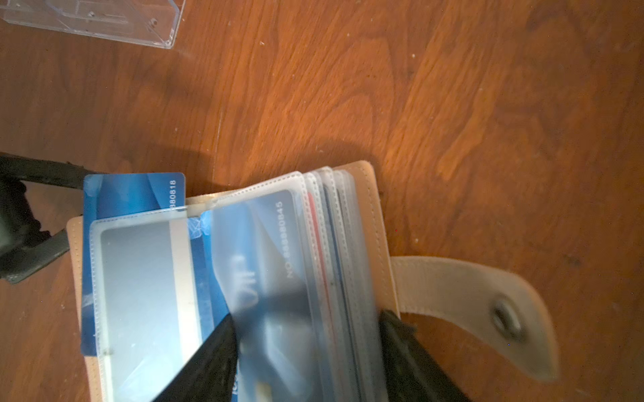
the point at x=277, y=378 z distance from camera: 3.2 in
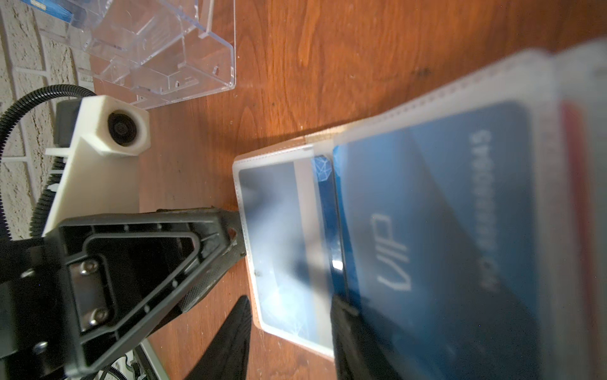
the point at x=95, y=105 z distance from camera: 4.7 in
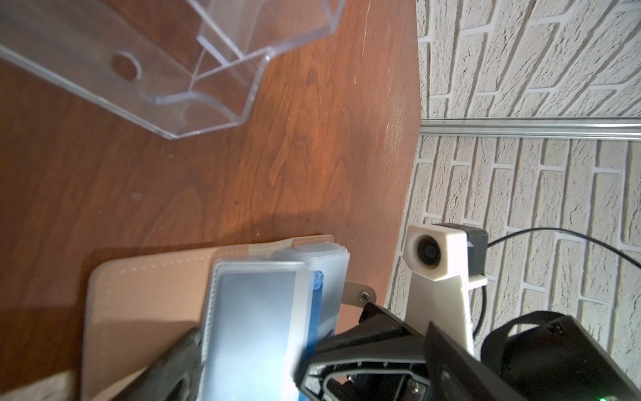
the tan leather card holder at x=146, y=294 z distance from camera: 3.0 in
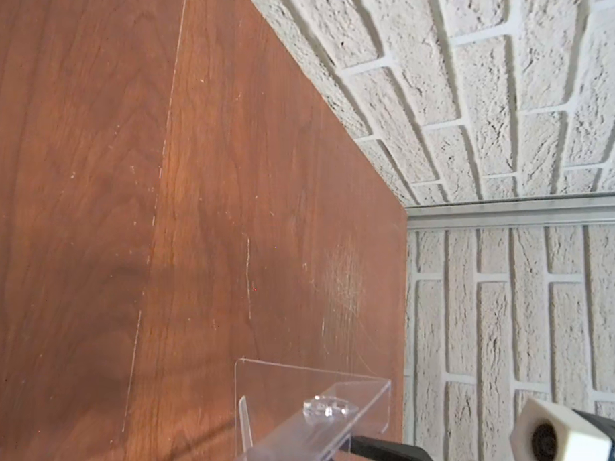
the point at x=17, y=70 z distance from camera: 6.2 in
